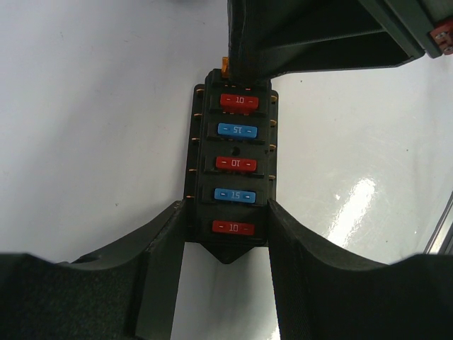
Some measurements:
1. What's the left-right separation from the fingertips to the fuse box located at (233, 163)? Don't use digits.
Right one centimetre.
2. If I'm looking through this camera, how far away is the fuse box? Don't use digits.
Fourteen centimetres.
